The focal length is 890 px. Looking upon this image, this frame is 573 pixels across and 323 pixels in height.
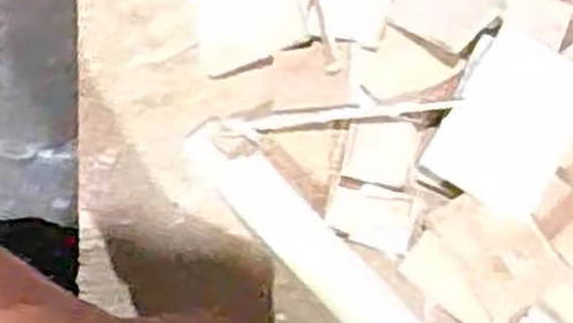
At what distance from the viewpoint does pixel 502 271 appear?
0.565m

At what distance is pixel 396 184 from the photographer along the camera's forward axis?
2.023 feet

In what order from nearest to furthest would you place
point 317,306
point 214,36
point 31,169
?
point 317,306
point 214,36
point 31,169

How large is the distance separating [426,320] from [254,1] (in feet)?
0.847

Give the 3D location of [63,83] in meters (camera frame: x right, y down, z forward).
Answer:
(-0.364, -0.127, 1.477)

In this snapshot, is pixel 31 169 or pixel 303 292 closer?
pixel 303 292

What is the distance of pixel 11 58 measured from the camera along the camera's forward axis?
58.89 inches

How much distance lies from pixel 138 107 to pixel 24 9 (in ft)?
3.168

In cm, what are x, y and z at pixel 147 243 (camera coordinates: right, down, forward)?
(-9.6, 5.6, 61.8)

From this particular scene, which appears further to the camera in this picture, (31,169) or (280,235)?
(31,169)

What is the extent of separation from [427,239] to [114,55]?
26.4cm

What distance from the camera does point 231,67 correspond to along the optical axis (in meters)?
0.645

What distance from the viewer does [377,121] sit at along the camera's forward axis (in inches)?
24.41

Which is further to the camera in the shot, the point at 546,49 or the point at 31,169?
the point at 31,169

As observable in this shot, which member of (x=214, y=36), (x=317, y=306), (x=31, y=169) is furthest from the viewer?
(x=31, y=169)

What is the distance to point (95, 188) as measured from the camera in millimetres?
630

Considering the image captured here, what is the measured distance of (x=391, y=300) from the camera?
1.927 ft

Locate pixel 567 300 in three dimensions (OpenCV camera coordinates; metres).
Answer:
(0.184, 0.090, 0.575)

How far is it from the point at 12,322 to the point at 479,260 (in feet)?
0.951

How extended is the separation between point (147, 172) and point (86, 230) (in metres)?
0.058

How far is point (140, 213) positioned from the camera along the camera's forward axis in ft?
2.034

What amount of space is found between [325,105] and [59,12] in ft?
3.280

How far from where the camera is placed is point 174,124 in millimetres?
640
